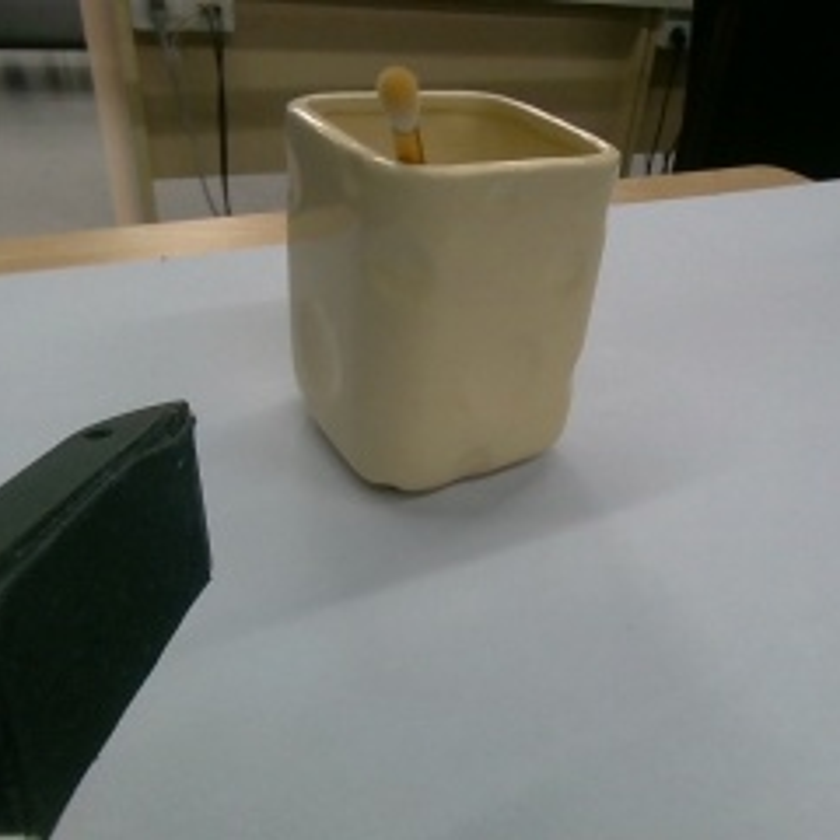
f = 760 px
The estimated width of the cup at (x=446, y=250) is 10cm.
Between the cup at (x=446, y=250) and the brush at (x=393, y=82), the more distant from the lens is the cup.
